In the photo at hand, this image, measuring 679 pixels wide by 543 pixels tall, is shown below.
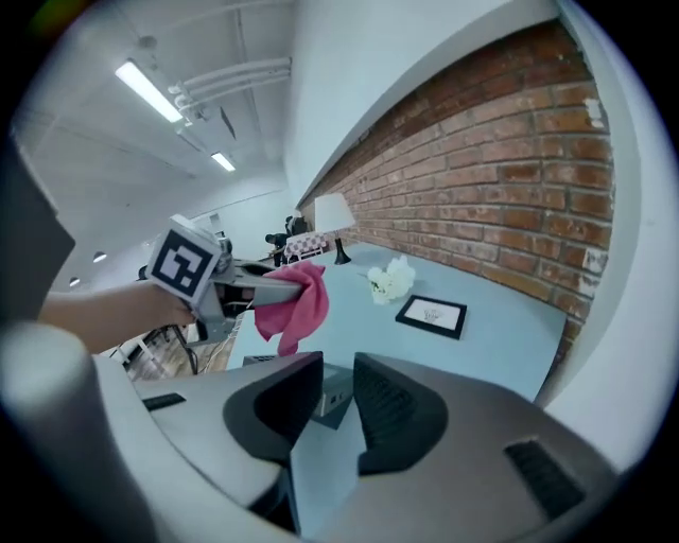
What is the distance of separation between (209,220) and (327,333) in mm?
5305

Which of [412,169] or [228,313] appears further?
[412,169]

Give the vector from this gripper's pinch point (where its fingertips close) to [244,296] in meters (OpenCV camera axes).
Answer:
(-0.106, -0.020, 0.068)

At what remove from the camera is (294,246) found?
2156 mm

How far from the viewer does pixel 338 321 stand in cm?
42.0

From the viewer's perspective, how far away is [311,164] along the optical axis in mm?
1429

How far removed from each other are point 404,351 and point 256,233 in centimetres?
494.2

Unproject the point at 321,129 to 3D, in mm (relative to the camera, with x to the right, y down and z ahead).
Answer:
(-117, -984, 913)

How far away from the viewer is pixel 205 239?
0.13 metres

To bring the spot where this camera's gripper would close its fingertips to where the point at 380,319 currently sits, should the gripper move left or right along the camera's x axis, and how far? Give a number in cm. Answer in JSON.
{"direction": "right", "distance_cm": 11.4}

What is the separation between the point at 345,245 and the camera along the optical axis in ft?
5.40

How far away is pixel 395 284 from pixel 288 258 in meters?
1.94

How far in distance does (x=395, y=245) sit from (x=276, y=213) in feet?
14.51

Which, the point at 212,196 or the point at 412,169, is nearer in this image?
the point at 412,169

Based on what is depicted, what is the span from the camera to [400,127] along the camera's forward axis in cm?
51.5

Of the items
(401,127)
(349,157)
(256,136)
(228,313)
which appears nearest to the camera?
(228,313)

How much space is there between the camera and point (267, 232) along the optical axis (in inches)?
175.04

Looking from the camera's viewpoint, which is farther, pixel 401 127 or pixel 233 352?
pixel 401 127

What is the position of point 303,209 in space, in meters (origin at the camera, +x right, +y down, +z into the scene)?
(-0.813, -1.401, 3.572)

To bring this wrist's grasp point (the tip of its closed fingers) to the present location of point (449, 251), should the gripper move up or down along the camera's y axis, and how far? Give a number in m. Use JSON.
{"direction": "up", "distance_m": 0.118}

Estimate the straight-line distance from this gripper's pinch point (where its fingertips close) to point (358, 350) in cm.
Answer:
24.8

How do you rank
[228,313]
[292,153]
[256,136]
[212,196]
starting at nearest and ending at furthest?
[228,313] < [292,153] < [256,136] < [212,196]

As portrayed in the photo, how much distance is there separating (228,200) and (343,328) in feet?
16.95

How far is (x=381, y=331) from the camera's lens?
0.35m

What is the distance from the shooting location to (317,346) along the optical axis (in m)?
0.35

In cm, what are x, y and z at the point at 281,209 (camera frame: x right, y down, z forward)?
(-169.4, -177.7, 444.3)

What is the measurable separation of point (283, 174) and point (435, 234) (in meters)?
4.90
